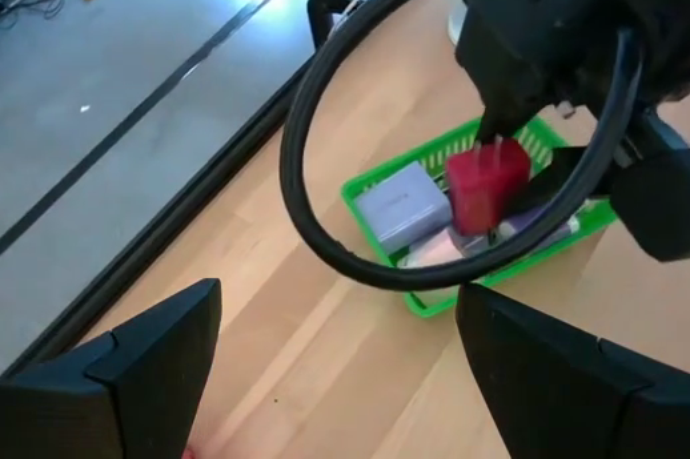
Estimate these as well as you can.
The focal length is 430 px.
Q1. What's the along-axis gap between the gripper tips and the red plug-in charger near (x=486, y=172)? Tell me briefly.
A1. 15.9 cm.

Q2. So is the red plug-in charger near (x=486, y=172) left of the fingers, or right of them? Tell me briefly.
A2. Hmm, right.

